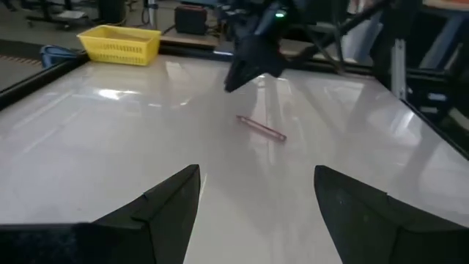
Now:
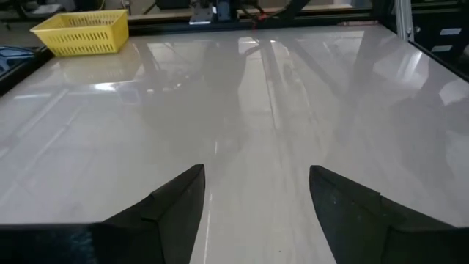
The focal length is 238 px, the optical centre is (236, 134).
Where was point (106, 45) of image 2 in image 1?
[138, 58]
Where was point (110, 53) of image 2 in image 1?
[139, 65]
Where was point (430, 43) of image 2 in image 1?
[419, 103]
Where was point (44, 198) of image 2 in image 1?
[75, 177]
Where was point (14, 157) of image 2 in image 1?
[51, 139]
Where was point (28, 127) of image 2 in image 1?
[64, 117]
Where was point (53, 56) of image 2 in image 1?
[89, 59]
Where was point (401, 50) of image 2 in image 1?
[395, 106]
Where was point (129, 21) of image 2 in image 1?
[160, 41]
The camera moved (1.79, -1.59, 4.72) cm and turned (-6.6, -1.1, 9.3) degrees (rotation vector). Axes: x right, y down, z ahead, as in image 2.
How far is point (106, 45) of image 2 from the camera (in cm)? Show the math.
Match in image 1: (138, 58)
Lens distortion: small
Corrected for the turn = (138, 58) rotated by (6.6, 1.1, -9.3) degrees = (126, 45)
Parallax in x = 126 − 106 = 20 px
Pixels from centre = 126 − 236 = -110 px
Depth = (focal length × move right − pixels from centre × move ahead) ÷ parallax = (238 × 1.79 − (-110) × 4.72) ÷ 20 = (426.02 − (-519.2)) ÷ 20 = 945.22 ÷ 20 = 47.3 cm
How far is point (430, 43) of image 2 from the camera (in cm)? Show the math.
Match in image 1: (419, 103)
Lens distortion: small
Corrected for the turn = (419, 103) rotated by (6.6, 1.1, -9.3) degrees = (422, 43)
Parallax in x = 422 − 430 = -8 px, too small to triangulate
Depth by eye ≈ 57.3 cm
